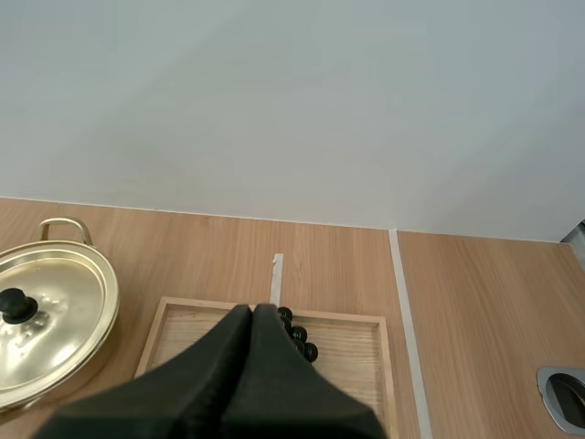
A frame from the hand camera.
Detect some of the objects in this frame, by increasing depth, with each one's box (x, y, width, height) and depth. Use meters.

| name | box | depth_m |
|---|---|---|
| gold pot with lid | [0, 218, 119, 195] | 0.345 |
| black ball | [303, 342, 15, 21] | 0.368 |
| black ball | [291, 326, 16, 17] | 0.371 |
| black ball | [278, 307, 14, 14] | 0.387 |
| wooden tray | [135, 297, 264, 142] | 0.395 |

